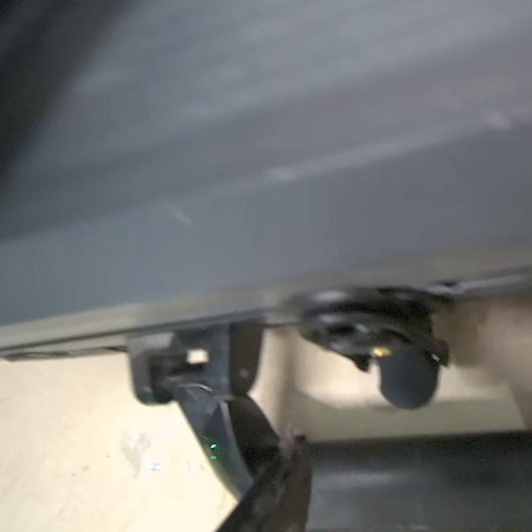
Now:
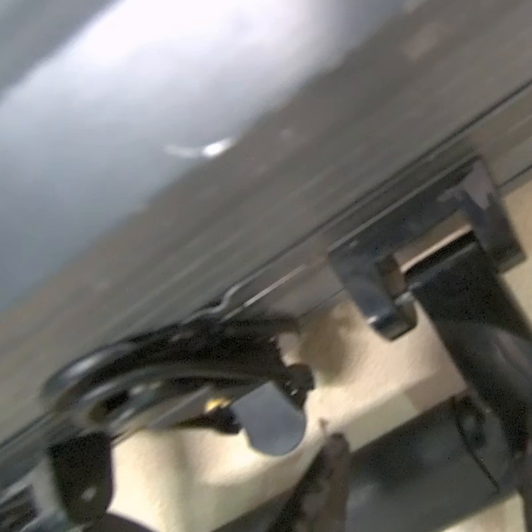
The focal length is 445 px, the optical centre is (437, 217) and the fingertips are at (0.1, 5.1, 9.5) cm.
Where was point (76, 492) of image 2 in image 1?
[237, 368]
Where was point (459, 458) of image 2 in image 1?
out of view
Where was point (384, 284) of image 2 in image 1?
out of view
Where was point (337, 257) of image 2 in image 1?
out of view
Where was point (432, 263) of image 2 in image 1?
out of view
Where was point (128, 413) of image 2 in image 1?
[344, 342]
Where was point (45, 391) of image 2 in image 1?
[289, 300]
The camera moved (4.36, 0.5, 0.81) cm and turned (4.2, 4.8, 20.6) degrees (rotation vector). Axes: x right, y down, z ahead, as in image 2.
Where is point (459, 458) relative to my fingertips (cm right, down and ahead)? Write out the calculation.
Same point in image 1: out of view, so can't triangulate
Depth by eye: about 10.6 cm
Right of the camera: about 0.5 cm
Down from the camera: about 5.4 cm
Offset = (right, down, depth) - fingertips = (0.5, 5.4, 10.6) - (0.1, 5.1, 9.5) = (0.4, 0.3, 1.1) cm
If I closed now, would that point be between the fingertips? maybe
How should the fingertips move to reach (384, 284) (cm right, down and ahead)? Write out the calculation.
Same point in image 1: out of view, so can't triangulate
Depth by eye: about 9.1 cm
Right of the camera = (x - centre x) * depth / focal length = (384 - 437) * 9.1 / 445 = -1.1 cm
Down from the camera = (y - centre y) * depth / focal length = (284 - 217) * 9.1 / 445 = 1.4 cm
Offset = (right, down, depth) - fingertips = (-1.1, 1.4, 9.1) - (0.1, 5.1, 9.5) = (-1.2, -3.7, -0.4) cm
If I closed now, would that point be between the fingertips? no
